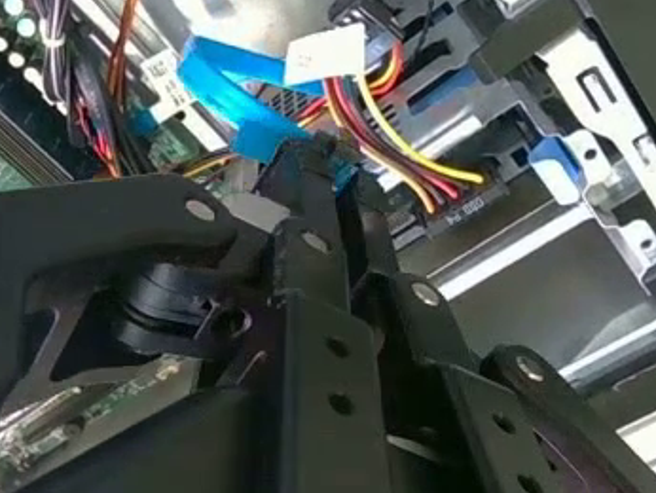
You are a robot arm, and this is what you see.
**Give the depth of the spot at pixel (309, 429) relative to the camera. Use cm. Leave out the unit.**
7.5

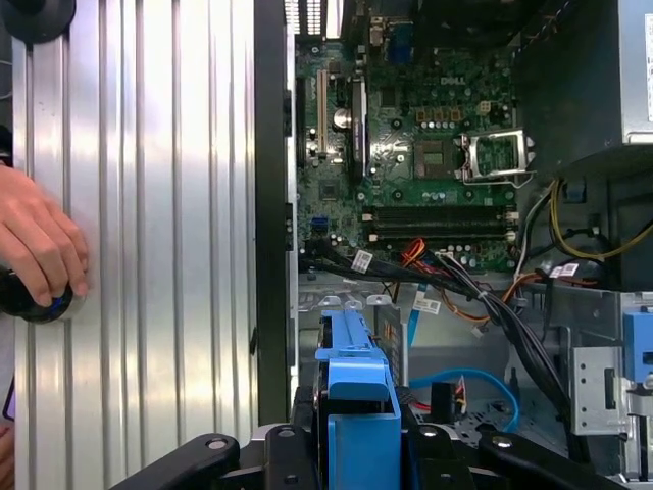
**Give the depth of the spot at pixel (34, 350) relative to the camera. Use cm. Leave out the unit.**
43.4

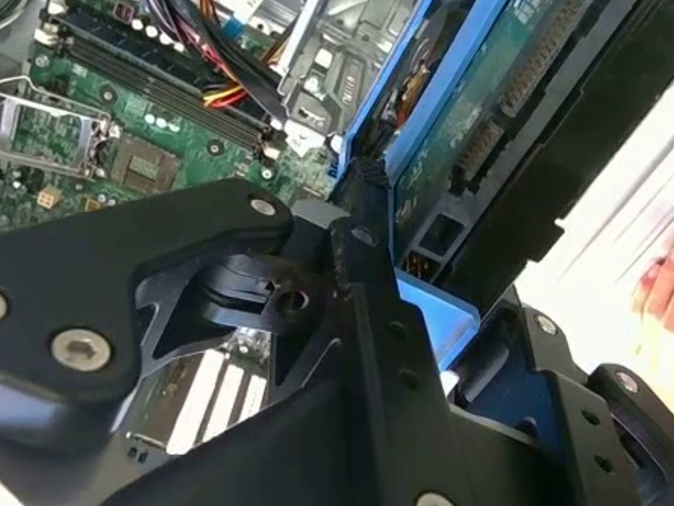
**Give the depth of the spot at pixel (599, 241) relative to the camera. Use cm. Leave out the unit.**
44.4

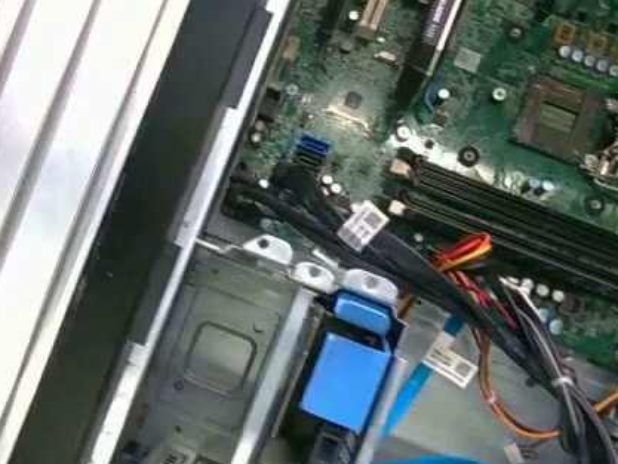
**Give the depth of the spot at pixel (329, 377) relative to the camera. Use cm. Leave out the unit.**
18.4

